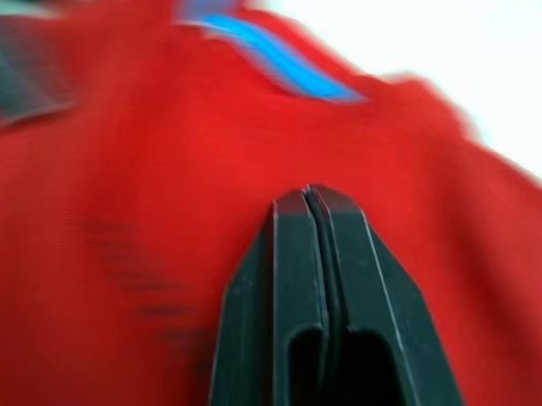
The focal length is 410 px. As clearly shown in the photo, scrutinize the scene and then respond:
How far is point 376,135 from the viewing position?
0.123 metres

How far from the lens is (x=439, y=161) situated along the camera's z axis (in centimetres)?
11.5

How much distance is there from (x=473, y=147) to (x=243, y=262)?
0.088m

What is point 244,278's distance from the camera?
6.6 cm

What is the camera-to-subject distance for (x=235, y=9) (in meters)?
0.157

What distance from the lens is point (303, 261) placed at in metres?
0.064

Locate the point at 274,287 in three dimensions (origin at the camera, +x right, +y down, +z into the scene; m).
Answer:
(0.001, 0.012, 0.061)

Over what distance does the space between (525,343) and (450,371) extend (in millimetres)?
39

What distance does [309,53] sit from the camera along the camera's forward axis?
6.13 inches

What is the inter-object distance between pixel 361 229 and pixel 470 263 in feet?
0.133

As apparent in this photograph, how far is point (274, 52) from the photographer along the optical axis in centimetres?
14.7

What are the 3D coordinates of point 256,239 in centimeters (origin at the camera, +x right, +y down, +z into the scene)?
(-0.2, 0.6, 7.3)

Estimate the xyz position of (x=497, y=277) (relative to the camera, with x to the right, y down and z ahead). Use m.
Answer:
(0.051, 0.017, 0.090)

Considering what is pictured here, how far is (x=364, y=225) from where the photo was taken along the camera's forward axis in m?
0.071

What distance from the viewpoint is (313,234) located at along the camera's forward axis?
6.9 cm

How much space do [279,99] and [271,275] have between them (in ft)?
0.271
